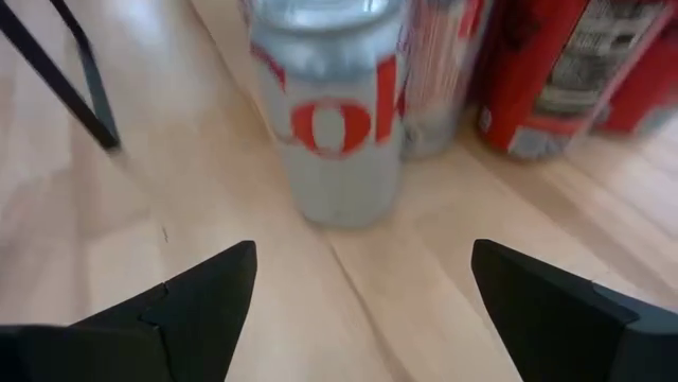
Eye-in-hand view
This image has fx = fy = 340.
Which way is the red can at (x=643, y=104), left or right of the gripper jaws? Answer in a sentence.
Relative to my fingers, the red can at (x=643, y=104) is on my right.

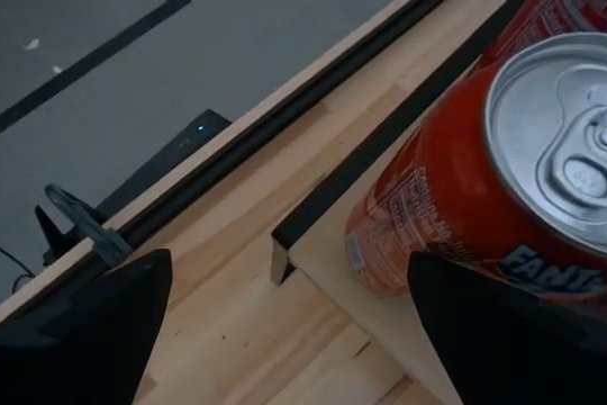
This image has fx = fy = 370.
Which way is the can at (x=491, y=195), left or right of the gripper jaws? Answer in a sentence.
Relative to my fingers, the can at (x=491, y=195) is on my right.

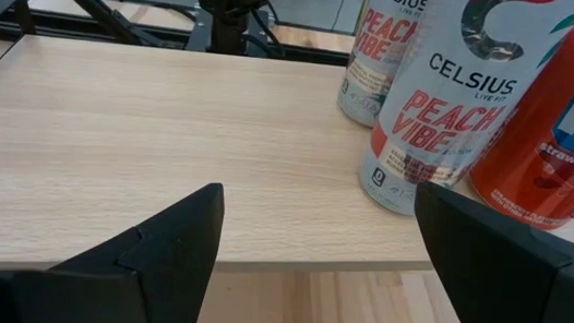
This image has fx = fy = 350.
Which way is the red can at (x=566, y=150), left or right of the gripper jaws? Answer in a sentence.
Relative to my fingers, the red can at (x=566, y=150) is on my right.

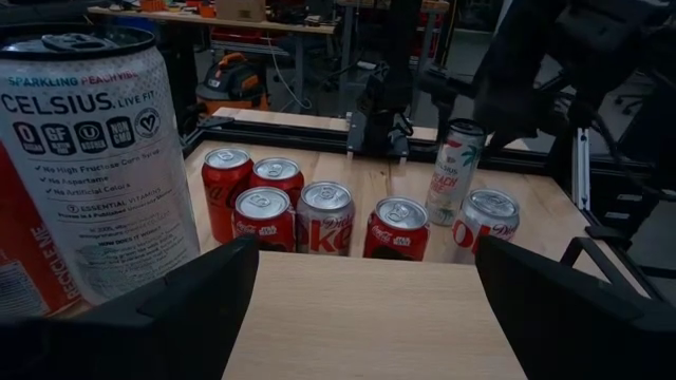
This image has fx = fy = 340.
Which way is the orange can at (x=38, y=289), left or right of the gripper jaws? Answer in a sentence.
Relative to my fingers, the orange can at (x=38, y=289) is on my left.

